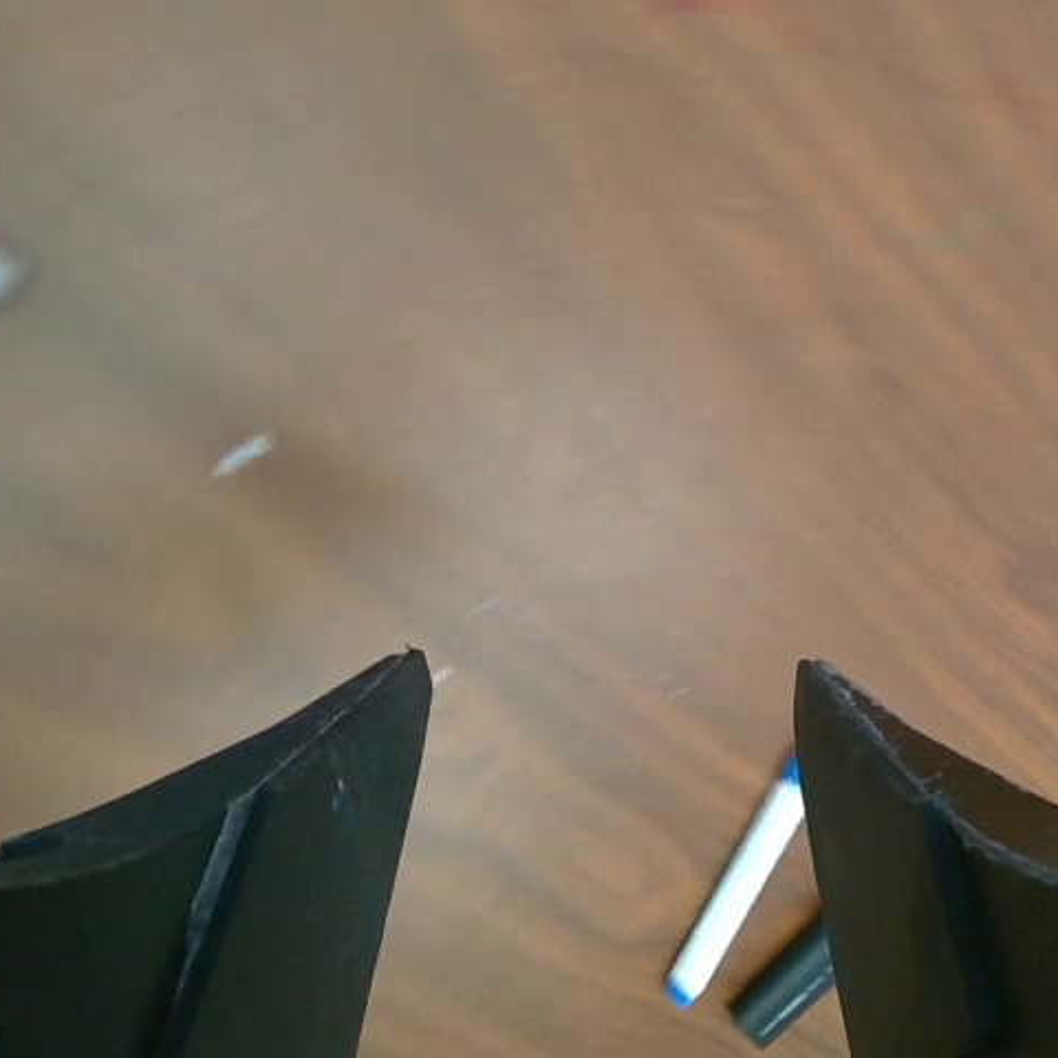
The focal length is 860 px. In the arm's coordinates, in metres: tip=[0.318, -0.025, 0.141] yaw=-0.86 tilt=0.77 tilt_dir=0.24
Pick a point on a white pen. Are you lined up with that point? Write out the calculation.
White pen: at (781, 814)
Where the gripper would land if lowered vertically: (454, 550)
Offset right in the image ≈ 0.120 m
Offset up in the image ≈ -0.111 m
Image right, in the arm's axes = (cos(yaw), sin(yaw)) = (cos(-0.86), sin(-0.86)) = (0.652, -0.758)
Image up, in the arm's axes = (-sin(yaw), cos(yaw)) = (0.758, 0.652)
Move = offset right · image right + offset up · image up = 0.120 · (0.652, -0.758) + (-0.111) · (0.758, 0.652) = (-0.006, -0.163) m
Goal = tip + move = (0.318, -0.025) + (-0.006, -0.163) = (0.312, -0.188) m
Length of the move = √((-0.006)² + (-0.163)²) = 0.163 m
Lined up (within 0.02 m)? 0.163 ≥ 0.02, so no
